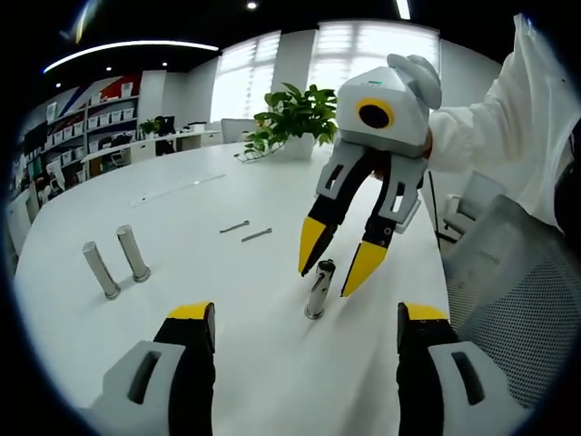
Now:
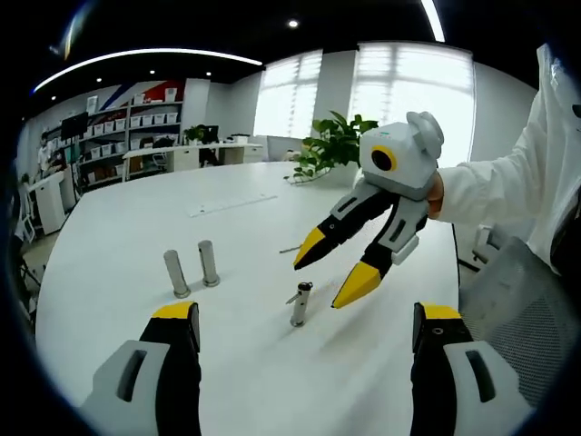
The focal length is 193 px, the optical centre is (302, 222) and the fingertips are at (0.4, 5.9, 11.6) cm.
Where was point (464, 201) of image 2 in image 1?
[451, 148]
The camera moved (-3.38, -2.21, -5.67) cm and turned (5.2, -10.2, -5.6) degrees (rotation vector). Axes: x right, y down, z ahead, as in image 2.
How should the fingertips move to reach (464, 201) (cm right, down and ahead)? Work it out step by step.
Match in image 1: (451, 148)
Lens distortion: too large to triangulate
Depth by eye ~ 17.4 cm
Right of the camera ~ 19.9 cm
Down from the camera ~ -2.6 cm
From the fingertips = (right, down, depth) - fingertips = (19.9, -2.6, 17.4) - (0.4, 5.9, 11.6) = (19.5, -8.5, 5.8) cm
Between the fingers? no
